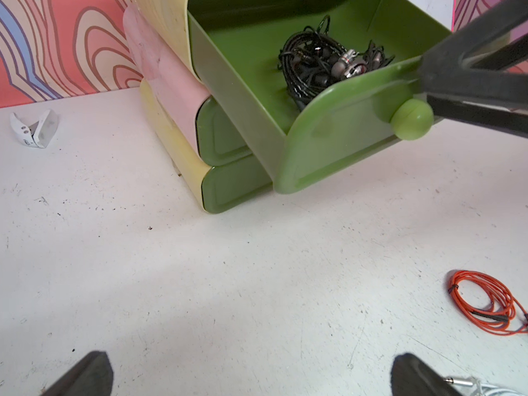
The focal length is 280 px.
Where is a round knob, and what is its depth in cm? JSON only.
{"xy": [413, 119], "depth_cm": 16.1}
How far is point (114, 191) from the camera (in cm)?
34.9
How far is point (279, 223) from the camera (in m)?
0.340
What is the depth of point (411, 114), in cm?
16.1
